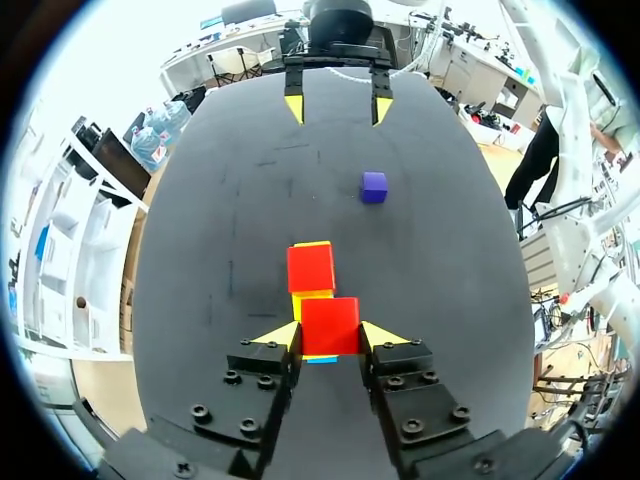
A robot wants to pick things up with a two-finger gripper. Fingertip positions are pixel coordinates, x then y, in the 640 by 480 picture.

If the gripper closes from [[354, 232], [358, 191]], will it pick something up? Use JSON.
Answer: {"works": false, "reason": "finger_hits_object"}

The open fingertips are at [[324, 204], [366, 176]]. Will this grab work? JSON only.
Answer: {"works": false, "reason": "slips"}

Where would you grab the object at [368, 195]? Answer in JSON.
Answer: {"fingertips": [[354, 190], [390, 192]]}

